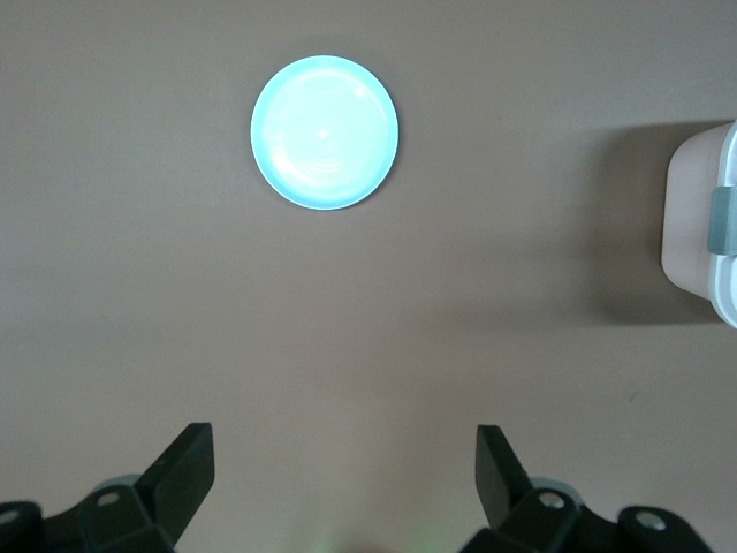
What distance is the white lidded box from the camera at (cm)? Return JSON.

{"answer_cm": 47.1}

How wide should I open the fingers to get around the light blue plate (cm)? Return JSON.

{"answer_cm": 18.7}

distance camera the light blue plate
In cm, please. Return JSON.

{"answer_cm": 56.8}

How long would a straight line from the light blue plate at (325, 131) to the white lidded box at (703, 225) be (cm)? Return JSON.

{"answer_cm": 44.3}

